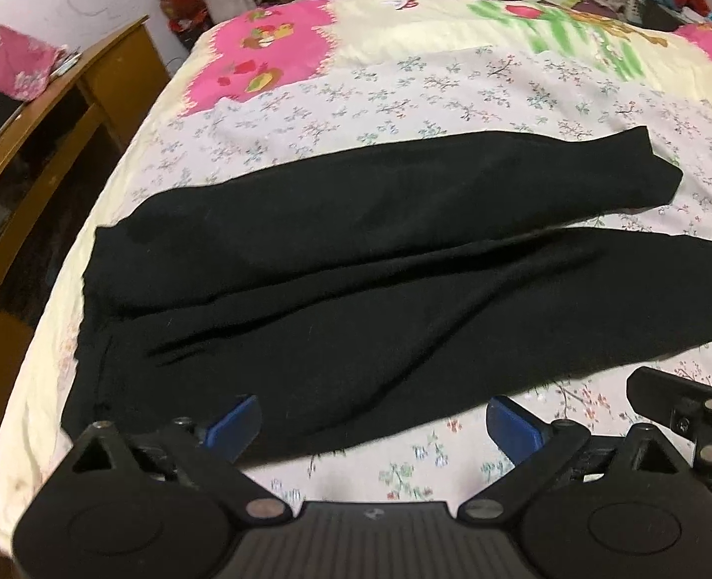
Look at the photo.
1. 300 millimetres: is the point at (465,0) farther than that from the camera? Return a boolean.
true
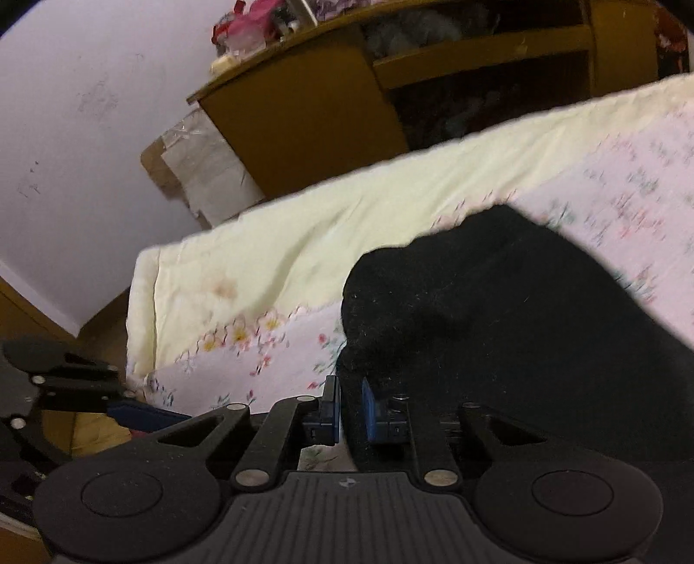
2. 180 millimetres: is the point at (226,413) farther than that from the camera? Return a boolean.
false
